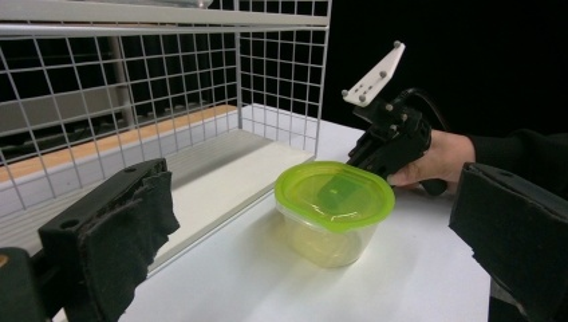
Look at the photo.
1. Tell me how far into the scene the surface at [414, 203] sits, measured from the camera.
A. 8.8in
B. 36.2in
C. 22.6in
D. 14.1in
D.
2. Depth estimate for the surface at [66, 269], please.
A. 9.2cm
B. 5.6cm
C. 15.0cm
B.
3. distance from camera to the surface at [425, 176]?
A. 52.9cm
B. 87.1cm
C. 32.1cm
C.
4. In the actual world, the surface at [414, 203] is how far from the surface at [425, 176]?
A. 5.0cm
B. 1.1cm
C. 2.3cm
A.
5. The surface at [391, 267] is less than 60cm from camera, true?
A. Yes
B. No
A.
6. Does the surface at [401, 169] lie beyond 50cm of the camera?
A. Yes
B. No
B.
